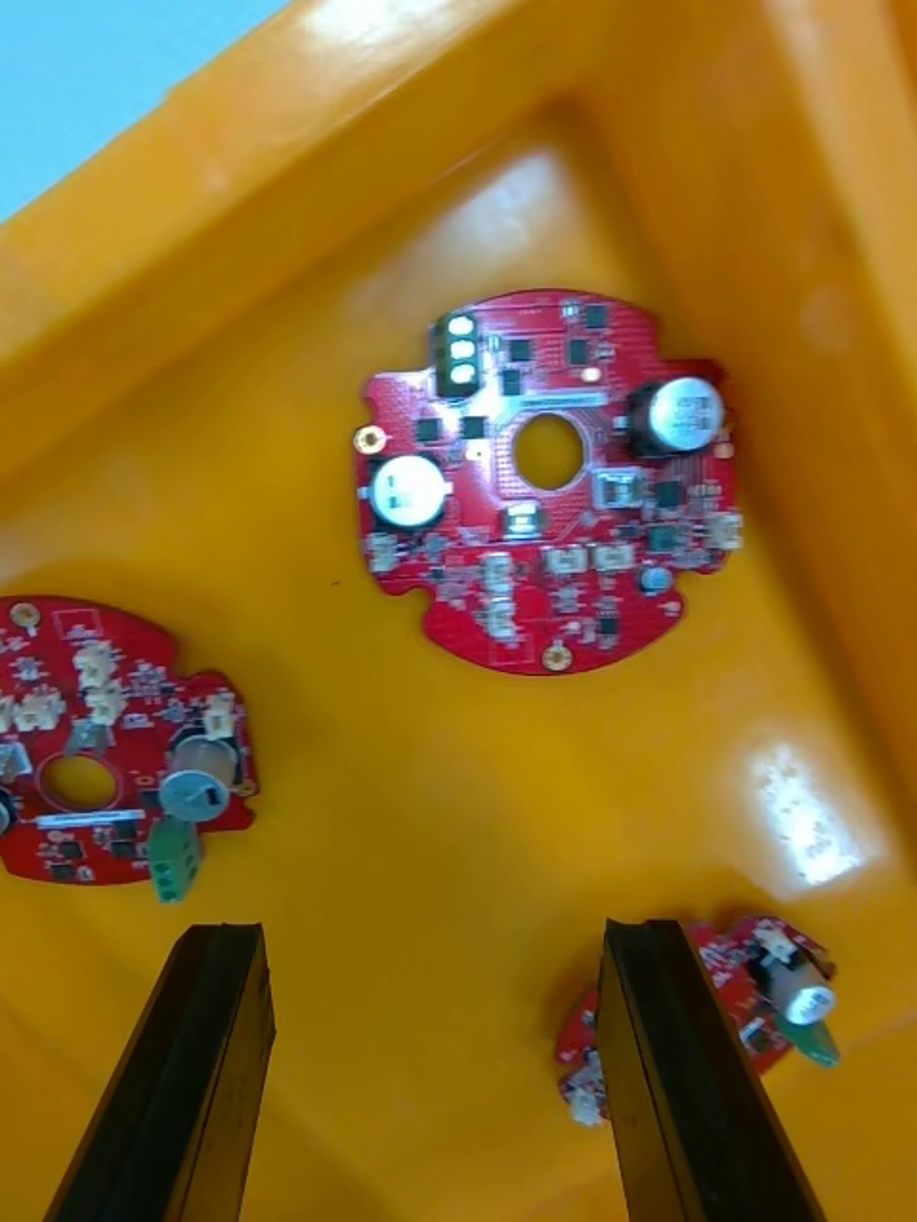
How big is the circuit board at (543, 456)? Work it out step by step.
Physical size ≈ 9.0 cm
Edge pixels: (527, 293), (565, 671)
Size in the image = √((565 - 527)² + (671 - 293)²) = 380 px
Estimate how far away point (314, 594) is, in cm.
19.2
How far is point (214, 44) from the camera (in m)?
0.153
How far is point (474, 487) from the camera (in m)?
0.177
